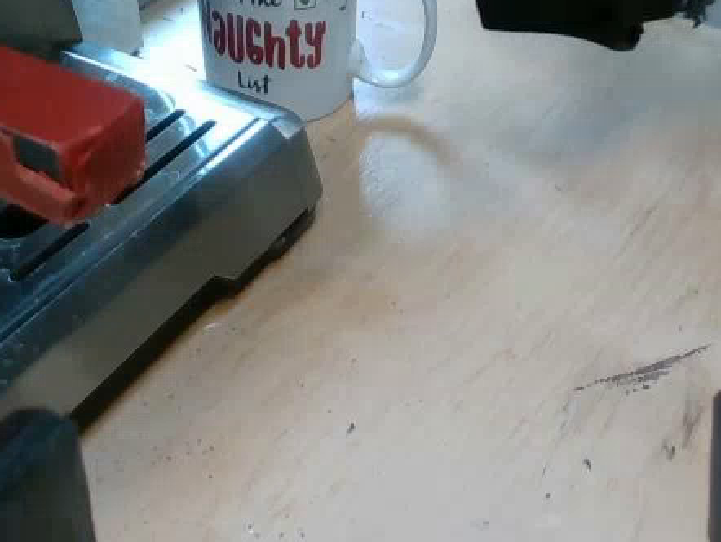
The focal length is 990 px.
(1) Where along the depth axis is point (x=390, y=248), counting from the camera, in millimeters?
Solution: about 442 millimeters
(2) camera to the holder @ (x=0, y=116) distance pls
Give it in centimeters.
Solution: about 15.9 centimeters
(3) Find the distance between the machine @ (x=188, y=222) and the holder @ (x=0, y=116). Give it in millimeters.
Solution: about 212 millimeters
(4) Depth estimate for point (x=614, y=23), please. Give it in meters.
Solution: about 0.416 meters
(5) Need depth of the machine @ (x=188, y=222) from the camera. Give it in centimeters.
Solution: about 37.0 centimeters
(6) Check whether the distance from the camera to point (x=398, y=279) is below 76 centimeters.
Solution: yes
